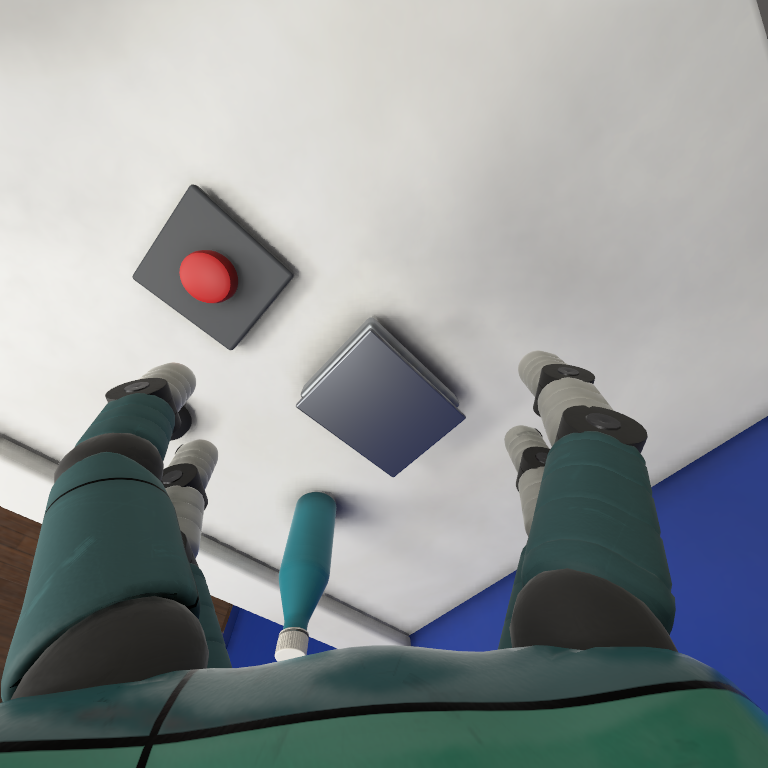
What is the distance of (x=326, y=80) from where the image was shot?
0.913 feet

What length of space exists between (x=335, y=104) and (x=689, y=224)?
0.403 m

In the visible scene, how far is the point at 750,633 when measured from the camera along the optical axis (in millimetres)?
365

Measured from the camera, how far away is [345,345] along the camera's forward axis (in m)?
0.358

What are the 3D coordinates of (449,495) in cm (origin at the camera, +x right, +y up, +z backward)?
(10.8, -18.3, -50.7)

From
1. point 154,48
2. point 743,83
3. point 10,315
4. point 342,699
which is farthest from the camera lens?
point 10,315

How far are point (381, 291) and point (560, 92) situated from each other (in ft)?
0.814

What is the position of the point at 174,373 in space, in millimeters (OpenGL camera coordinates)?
(-76, 4, -113)

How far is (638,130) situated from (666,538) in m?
0.545

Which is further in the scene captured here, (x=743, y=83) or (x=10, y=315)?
(x=10, y=315)

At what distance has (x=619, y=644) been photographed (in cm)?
3.4

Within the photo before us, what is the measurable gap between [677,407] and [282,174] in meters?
0.608

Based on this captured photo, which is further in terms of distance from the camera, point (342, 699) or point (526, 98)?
point (526, 98)

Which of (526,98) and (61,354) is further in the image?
(61,354)

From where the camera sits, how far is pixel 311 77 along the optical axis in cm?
27.7

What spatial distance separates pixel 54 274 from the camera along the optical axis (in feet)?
1.090

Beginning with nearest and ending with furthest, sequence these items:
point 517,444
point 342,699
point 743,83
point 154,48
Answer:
point 342,699 → point 517,444 → point 154,48 → point 743,83

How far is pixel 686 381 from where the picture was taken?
0.440 m

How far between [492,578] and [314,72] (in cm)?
79.2

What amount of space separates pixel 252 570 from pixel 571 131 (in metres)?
0.735

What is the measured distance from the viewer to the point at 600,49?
0.281 metres

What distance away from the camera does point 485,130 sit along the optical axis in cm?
30.1

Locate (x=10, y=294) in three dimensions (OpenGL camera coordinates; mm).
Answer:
(-409, 98, -338)
